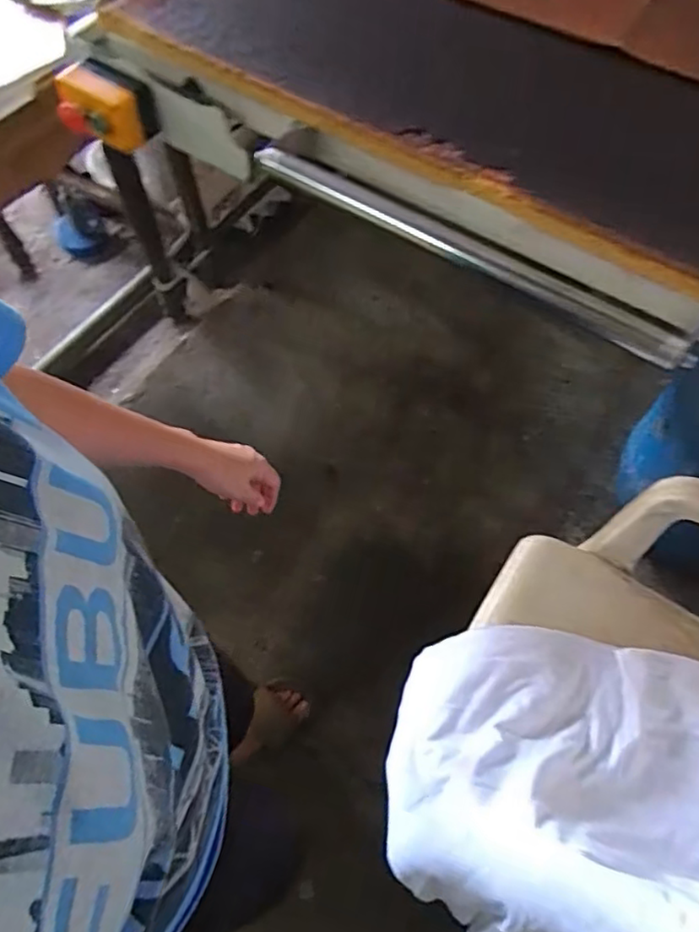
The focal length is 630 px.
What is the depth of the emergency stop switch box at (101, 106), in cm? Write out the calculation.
Opposite edges: (54, 79), (160, 129)
Physical size ~ 16.3 cm
Size in the image = sqrt((160 - 54)**2 + (129 - 79)**2) = 117 px
Depth = focal length * physical size / size in the image = 630 * 16.3 / 117 = 87.8 cm
